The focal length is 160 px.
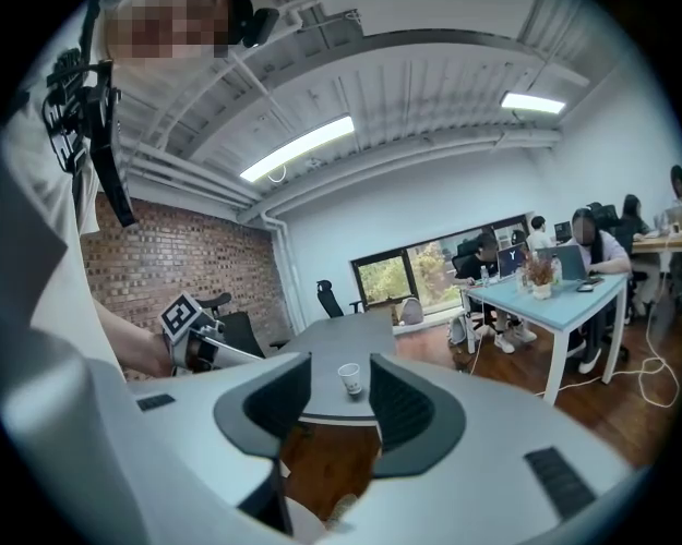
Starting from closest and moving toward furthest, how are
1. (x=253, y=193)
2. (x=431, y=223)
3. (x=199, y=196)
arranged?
(x=199, y=196) < (x=253, y=193) < (x=431, y=223)

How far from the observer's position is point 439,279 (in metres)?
2.394

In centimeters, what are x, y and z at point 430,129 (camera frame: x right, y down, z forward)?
(134.9, -215.8, 181.9)

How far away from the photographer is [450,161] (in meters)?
2.088

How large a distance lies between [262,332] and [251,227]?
1.669 meters

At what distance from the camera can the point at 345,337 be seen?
1.030m

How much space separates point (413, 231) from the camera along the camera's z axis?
234.6cm

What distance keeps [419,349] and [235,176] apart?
3.274 m

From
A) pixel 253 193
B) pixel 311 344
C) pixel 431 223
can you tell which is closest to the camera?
pixel 311 344

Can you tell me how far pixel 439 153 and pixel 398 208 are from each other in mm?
977

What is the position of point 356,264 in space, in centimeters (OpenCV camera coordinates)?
(25.0, -13.4, 268.4)

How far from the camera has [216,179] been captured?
56.04 inches

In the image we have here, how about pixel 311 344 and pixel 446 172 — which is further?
pixel 446 172

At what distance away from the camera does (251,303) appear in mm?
2122

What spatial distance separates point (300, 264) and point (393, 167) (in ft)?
6.776

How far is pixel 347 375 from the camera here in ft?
1.533

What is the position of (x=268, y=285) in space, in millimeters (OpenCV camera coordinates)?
(-1184, 209, 2590)

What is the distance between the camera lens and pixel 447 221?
86.68 inches

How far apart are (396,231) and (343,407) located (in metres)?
2.385

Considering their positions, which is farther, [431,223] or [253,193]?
[431,223]

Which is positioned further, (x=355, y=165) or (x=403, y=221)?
(x=403, y=221)

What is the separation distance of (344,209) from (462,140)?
1.952 meters

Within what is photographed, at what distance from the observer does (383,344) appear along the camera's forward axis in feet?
2.574
